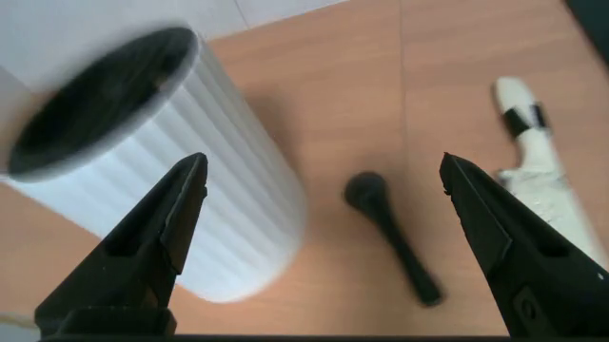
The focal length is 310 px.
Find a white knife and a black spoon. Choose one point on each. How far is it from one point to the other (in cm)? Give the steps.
White knife: pixel (538, 166), depth ≈ 27.2 cm
Black spoon: pixel (392, 237), depth ≈ 27.0 cm
Offset in the image plane ≈ 14.5 cm
Depth offset = 27.2 - 27.0 = 0.2 cm
Total distance = √(offset in the image plane² + depth offset²) = √(14.5² + 0.2²) = 14.5 cm
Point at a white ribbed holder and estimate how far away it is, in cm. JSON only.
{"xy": [143, 166], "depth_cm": 17.7}
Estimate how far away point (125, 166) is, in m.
0.171
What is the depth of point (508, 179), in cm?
27.5
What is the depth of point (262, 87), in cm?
51.7
